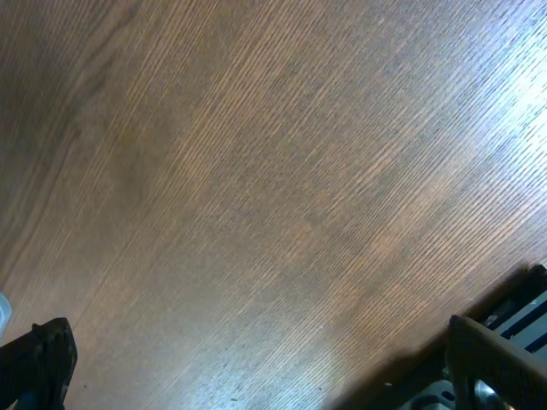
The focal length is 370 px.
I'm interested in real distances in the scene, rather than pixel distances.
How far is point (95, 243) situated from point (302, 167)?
0.183 metres

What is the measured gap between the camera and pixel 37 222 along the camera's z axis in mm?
300

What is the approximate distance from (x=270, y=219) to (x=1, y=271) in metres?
0.256

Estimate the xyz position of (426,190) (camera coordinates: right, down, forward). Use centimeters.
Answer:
(10.4, -1.0, 25.7)

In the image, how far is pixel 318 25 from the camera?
0.228 m

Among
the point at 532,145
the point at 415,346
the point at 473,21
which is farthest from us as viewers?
the point at 415,346

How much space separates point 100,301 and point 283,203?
190mm

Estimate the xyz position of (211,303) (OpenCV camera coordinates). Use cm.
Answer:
(-5.2, 8.3, 30.8)

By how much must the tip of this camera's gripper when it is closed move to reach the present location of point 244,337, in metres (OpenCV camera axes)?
(-0.019, 0.079, 0.221)

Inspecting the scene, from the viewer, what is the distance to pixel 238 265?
29.3 cm

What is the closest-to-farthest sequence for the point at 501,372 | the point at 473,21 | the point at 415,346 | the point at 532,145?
the point at 501,372, the point at 473,21, the point at 532,145, the point at 415,346

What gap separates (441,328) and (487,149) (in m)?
0.140

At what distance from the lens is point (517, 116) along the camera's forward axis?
23.6cm

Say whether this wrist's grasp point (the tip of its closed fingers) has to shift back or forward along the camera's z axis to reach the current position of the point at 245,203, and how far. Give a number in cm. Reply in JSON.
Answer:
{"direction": "forward", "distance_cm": 17.9}

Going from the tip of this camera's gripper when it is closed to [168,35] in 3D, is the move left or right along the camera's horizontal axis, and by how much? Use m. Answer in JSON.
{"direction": "left", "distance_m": 0.064}

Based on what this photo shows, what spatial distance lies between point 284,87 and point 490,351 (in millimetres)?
199

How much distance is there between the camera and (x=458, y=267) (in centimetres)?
27.4

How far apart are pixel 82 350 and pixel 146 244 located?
143 millimetres

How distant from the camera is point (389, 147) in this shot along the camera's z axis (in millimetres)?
250

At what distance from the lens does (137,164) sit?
10.71 inches

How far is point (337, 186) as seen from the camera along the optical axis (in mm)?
262

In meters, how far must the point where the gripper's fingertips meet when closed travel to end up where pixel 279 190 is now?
0.179

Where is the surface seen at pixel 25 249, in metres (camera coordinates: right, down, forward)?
(-0.218, 0.040, 0.311)

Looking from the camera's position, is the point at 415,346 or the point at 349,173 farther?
the point at 415,346

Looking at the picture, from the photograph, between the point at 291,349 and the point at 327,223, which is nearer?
the point at 327,223

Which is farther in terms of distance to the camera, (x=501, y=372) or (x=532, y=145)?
(x=532, y=145)

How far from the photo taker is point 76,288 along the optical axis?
31.9cm
